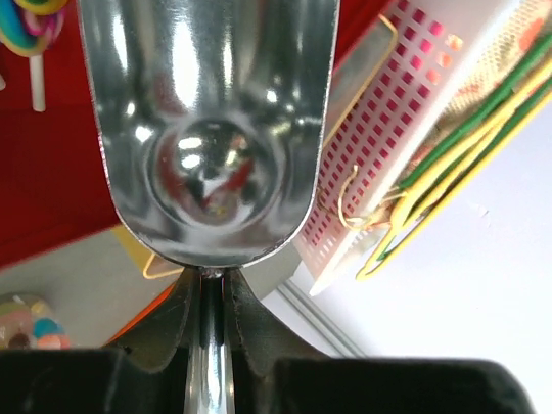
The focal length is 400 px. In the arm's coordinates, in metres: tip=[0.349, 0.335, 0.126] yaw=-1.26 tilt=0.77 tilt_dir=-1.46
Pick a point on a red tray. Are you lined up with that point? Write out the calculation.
Red tray: at (1, 181)
Going straight down, the gripper lands at: (88, 148)
Error right in the image ≈ -0.038 m
Error up in the image ≈ 0.021 m (measured parallel to the ground, though from here the point appears below the landing spot)
Image right, in the arm's axes = (cos(yaw), sin(yaw)) = (cos(-1.26), sin(-1.26)) = (0.306, -0.952)
Image up, in the arm's axes = (-sin(yaw), cos(yaw)) = (0.952, 0.306)
Move = error right * image right + error up * image up = -0.038 * (0.306, -0.952) + 0.021 * (0.952, 0.306) = (0.008, 0.043) m
New position = tip + move = (0.349, 0.335) + (0.008, 0.043) = (0.357, 0.378) m
Length of the move = sqrt(0.008^2 + 0.043^2) = 0.044 m
Lined up (within 0.02 m)? 0.044 >= 0.02, so no
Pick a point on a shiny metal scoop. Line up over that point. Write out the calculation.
Shiny metal scoop: at (210, 60)
Going straight down, the gripper lands at: (88, 148)
Error right in the image ≈ 0.016 m
Error up in the image ≈ 0.075 m
Image right, in the arm's axes = (cos(yaw), sin(yaw)) = (cos(-1.26), sin(-1.26)) = (0.306, -0.952)
Image up, in the arm's axes = (-sin(yaw), cos(yaw)) = (0.952, 0.306)
Move = error right * image right + error up * image up = 0.016 * (0.306, -0.952) + 0.075 * (0.952, 0.306) = (0.076, 0.008) m
New position = tip + move = (0.349, 0.335) + (0.076, 0.008) = (0.425, 0.343) m
Length of the move = sqrt(0.076^2 + 0.008^2) = 0.076 m
Lined up before moving (within 0.02 m)? 0.076 >= 0.02, so no
